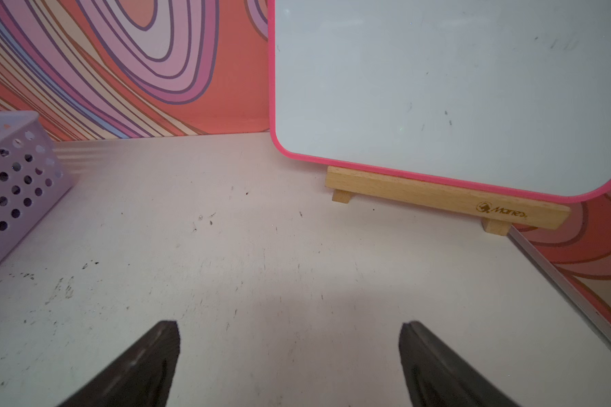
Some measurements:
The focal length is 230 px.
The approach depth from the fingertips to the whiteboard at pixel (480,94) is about 12 centimetres.
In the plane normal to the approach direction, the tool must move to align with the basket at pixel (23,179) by 27 centimetres left and 1 centimetre up.
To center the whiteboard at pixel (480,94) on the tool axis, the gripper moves 14 centimetres right and 8 centimetres up.
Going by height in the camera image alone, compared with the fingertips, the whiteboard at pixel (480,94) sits higher.
